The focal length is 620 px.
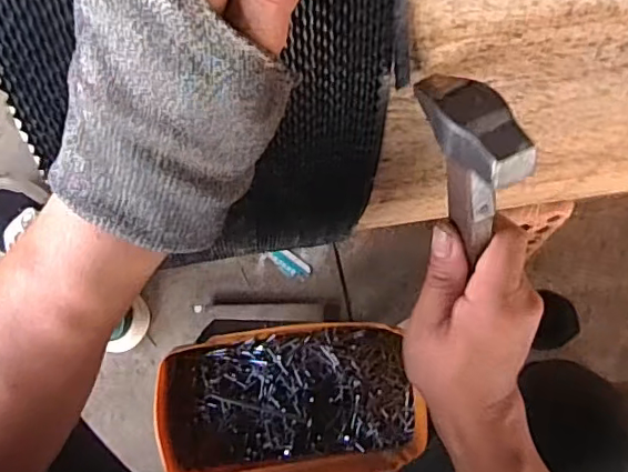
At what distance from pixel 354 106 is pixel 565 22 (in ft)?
0.380

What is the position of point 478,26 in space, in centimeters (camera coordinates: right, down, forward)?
(8.3, -10.5, 32.7)

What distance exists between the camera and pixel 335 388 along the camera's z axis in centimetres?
51.7

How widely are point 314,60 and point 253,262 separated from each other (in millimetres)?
628

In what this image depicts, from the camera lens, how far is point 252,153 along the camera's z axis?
0.897ft

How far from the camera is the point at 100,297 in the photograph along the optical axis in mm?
292

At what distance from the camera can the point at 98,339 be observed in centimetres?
30.9

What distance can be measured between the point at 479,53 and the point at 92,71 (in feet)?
0.645

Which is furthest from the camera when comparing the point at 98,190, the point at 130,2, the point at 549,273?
the point at 549,273

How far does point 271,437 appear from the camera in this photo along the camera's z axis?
49.9 cm

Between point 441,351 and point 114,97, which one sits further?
point 441,351

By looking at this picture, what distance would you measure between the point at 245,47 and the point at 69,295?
0.465 feet

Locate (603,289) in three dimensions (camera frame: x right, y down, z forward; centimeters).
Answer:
(46.4, 8.7, 99.7)

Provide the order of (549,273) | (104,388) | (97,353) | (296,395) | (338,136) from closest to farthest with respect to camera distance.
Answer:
(97,353) < (338,136) < (296,395) < (104,388) < (549,273)

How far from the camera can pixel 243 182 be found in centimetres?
29.5

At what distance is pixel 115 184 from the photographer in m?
0.274

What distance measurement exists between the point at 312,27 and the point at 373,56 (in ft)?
0.117

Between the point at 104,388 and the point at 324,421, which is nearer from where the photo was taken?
the point at 324,421

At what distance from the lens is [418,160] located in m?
0.405

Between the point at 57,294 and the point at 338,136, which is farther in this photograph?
the point at 338,136

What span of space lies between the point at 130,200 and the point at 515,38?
0.213 metres

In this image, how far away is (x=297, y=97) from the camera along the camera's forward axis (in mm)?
334

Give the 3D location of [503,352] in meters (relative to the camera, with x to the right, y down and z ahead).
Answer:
(0.112, 0.069, 0.364)
